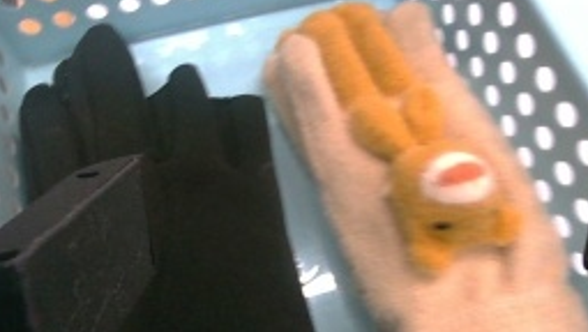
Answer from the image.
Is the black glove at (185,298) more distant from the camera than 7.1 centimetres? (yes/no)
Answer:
Yes
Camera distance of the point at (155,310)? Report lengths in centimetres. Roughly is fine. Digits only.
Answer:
17
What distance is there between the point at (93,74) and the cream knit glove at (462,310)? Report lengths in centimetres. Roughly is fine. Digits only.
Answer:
17
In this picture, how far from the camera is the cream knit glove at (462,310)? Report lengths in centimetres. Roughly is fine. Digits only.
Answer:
16
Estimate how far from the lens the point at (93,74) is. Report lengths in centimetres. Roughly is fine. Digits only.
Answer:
22
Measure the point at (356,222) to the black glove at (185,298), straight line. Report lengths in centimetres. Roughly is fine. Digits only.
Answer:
6
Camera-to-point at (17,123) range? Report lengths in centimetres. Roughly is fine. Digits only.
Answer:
23
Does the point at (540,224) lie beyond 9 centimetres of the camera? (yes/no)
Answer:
Yes
